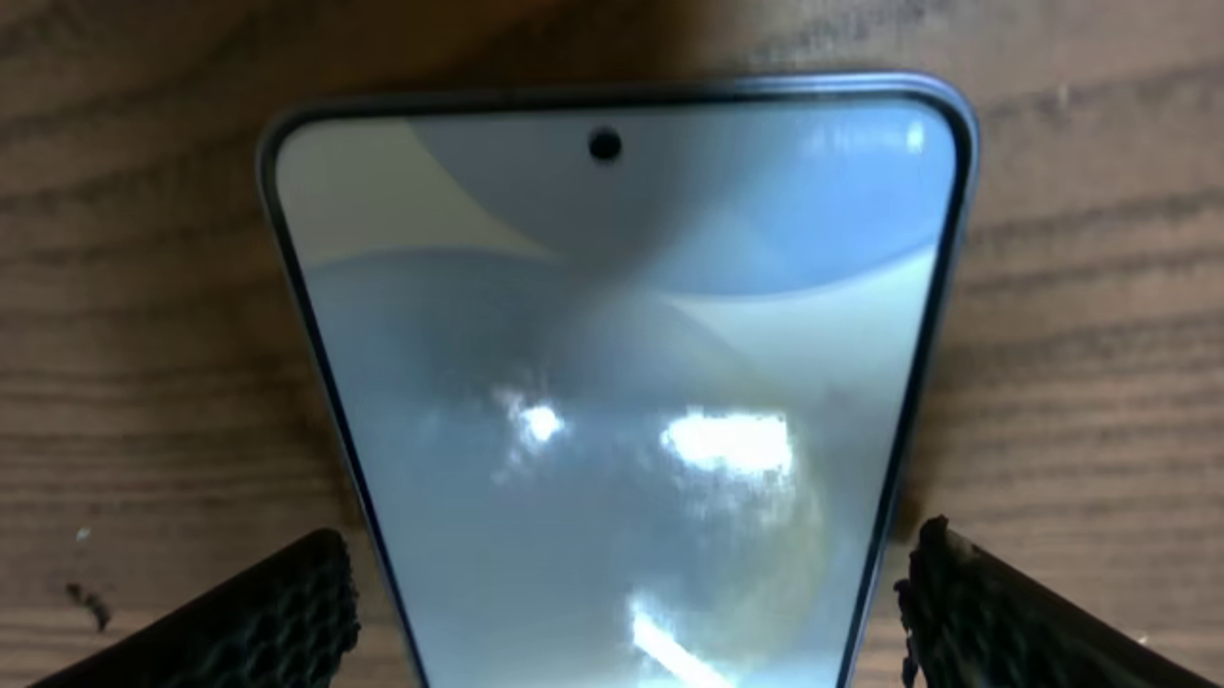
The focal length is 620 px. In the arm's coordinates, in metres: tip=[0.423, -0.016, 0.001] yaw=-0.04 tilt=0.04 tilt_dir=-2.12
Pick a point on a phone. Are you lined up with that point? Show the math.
Phone: pixel (618, 274)
Spot straight below the gripper: (607, 564)
Offset right in the picture ≈ 0.000 m
Offset up in the picture ≈ 0.048 m
Picture right, in the arm's axes = (cos(yaw), sin(yaw)) = (cos(-0.04), sin(-0.04)) = (0.999, -0.040)
Picture up, in the arm's axes = (-sin(yaw), cos(yaw)) = (0.040, 0.999)
Move = offset right · picture right + offset up · picture up = 0.000 · (0.999, -0.040) + 0.048 · (0.040, 0.999) = (0.002, 0.048) m
Target = tip + move = (0.423, -0.016) + (0.002, 0.048) = (0.425, 0.032) m
Length of the move = √(0.002² + 0.048²) = 0.048 m
Lined up (within 0.02 m)? 0.048 ≥ 0.02, so no
